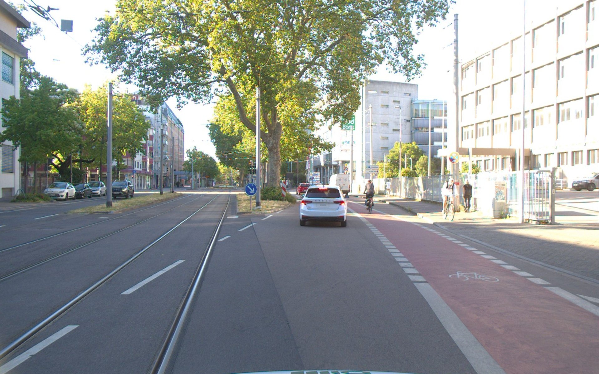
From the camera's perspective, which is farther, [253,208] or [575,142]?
[575,142]

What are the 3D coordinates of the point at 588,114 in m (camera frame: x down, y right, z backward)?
(-6.84, 29.25, -51.90)

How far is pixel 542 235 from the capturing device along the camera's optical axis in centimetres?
1541

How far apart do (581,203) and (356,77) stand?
16527mm

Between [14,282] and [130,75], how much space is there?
31.3 meters

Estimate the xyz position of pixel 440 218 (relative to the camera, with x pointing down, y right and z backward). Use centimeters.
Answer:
(147, 597, -2216)

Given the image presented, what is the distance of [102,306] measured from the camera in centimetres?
627

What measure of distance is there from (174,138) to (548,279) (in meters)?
57.3

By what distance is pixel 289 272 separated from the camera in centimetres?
872

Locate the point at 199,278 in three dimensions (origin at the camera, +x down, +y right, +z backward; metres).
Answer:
(1.50, -1.75, -8.40)

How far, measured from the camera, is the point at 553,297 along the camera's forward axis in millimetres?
7093

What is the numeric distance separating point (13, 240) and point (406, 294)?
11.2 metres

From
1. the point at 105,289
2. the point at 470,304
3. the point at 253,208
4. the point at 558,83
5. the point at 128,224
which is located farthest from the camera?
the point at 558,83

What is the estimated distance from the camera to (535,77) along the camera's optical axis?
2401 inches

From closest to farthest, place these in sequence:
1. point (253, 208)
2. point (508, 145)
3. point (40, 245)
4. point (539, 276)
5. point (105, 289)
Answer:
point (105, 289) < point (539, 276) < point (40, 245) < point (253, 208) < point (508, 145)

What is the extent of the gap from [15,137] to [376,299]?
3851 cm

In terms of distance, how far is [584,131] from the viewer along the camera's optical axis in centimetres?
5188

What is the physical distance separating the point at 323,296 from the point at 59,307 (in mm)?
3386

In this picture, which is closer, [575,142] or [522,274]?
[522,274]

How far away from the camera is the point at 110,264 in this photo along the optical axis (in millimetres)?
9406

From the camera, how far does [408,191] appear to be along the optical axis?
48.0 m

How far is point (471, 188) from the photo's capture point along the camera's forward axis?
2651cm

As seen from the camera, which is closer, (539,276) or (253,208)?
(539,276)
